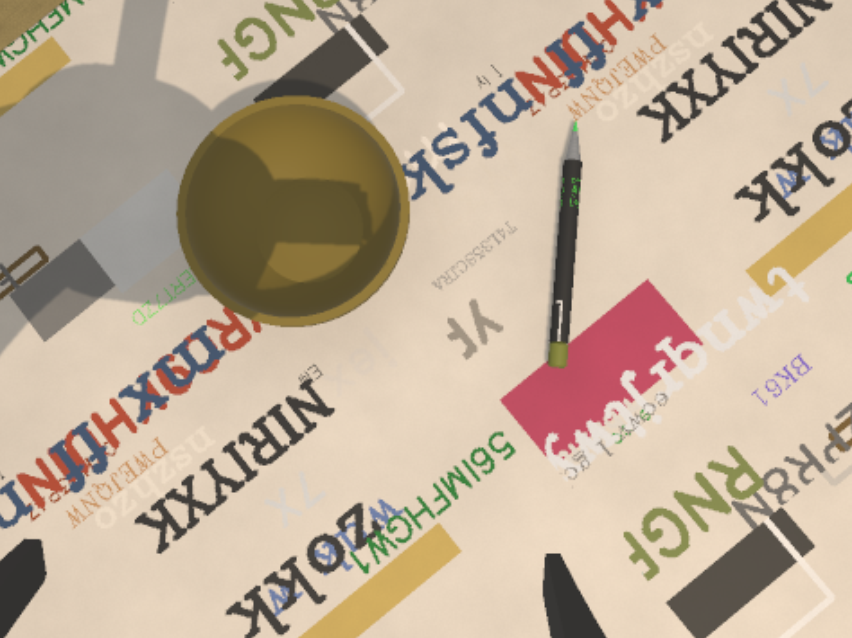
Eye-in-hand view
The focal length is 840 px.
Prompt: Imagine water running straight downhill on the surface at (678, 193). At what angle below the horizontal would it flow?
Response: 0 deg

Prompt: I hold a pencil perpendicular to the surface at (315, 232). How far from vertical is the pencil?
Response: 0 deg

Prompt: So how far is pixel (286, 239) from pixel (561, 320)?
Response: 4.9 in

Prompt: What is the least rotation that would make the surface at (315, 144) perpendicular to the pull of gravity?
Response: 54 deg

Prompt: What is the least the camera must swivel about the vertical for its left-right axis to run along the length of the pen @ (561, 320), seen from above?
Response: 85 deg

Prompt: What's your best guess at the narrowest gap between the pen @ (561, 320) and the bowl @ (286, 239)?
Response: 2.7 in

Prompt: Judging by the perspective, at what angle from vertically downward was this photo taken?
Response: 7 deg

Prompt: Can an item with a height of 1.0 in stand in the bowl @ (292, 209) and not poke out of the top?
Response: Yes

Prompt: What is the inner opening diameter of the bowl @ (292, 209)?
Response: 3.4 in

